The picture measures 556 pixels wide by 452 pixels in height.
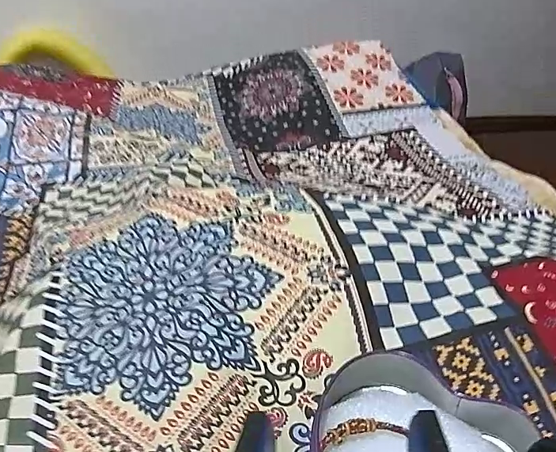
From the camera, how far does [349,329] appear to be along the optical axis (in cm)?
25.4

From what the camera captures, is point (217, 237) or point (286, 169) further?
point (286, 169)

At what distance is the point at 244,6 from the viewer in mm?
1263

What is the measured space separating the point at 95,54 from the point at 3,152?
87.5cm

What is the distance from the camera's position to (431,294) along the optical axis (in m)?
0.282

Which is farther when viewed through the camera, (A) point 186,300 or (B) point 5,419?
(A) point 186,300

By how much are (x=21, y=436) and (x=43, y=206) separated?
26.4 centimetres

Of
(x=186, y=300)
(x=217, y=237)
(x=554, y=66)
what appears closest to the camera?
(x=186, y=300)

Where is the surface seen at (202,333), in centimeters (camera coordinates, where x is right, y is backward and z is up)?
(-3.8, -23.9, -5.3)

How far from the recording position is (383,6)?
138.1 cm

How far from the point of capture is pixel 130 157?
474mm

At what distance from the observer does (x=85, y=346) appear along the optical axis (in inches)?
9.28

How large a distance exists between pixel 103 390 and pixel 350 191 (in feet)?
1.010

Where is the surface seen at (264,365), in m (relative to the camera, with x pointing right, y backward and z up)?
(-0.007, -0.235, -0.069)

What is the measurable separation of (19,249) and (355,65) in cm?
51.0

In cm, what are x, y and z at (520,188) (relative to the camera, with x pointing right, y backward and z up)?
(25.0, -46.2, 4.6)

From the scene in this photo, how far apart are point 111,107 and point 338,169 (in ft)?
1.019

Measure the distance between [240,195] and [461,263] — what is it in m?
0.157

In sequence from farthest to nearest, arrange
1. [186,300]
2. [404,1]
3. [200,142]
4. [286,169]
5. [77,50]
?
[404,1] > [77,50] > [200,142] > [286,169] > [186,300]

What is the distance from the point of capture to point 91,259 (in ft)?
0.923

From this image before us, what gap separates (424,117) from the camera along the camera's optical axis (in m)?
0.616

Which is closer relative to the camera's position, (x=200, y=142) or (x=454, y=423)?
(x=454, y=423)

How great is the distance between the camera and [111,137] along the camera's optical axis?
1.563ft
